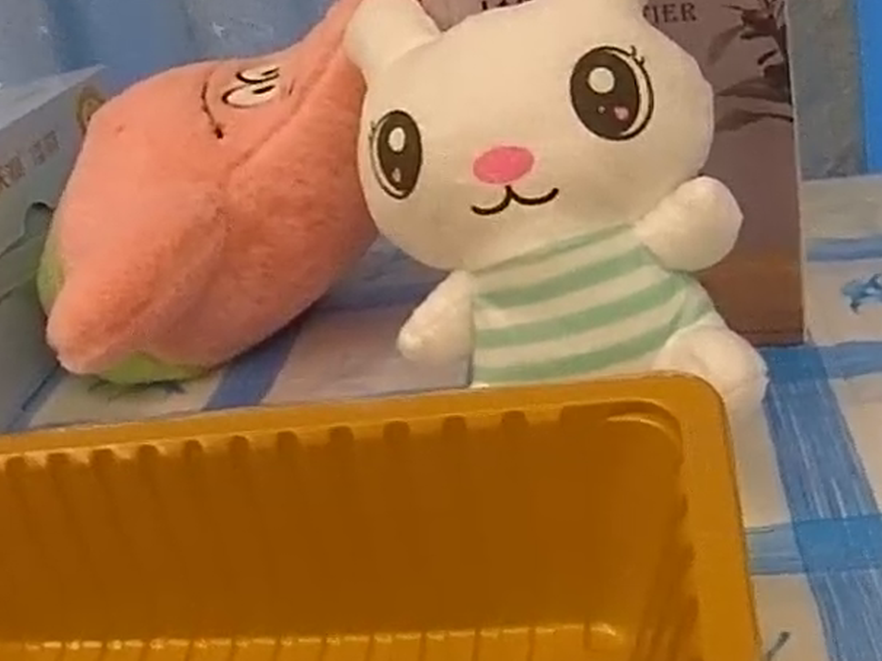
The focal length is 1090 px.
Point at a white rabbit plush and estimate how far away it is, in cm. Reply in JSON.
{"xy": [537, 143], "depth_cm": 32.5}
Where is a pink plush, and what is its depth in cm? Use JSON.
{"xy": [214, 195], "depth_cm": 43.4}
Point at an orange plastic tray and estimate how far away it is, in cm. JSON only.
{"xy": [465, 584], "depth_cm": 30.5}
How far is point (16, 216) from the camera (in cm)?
49.4
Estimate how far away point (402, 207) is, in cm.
35.8
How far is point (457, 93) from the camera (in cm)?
33.6
